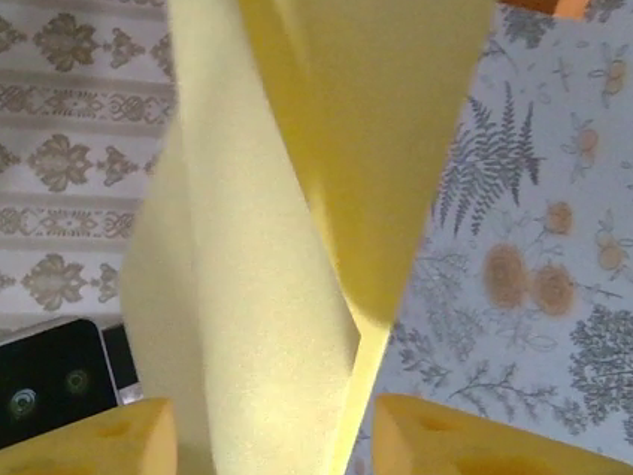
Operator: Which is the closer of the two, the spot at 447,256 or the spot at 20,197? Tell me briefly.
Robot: Should be the spot at 447,256.
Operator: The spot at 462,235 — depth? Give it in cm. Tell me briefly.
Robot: Approximately 41.1 cm.
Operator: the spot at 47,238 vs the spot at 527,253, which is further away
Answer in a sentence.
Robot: The spot at 47,238, it's more distant.
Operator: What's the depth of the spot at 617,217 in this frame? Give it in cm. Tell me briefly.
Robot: Maybe 29.3 cm.
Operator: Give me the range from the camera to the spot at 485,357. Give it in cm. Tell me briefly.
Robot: Depth: 38.6 cm.
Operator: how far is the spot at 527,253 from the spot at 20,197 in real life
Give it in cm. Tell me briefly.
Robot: Close to 55.9 cm.
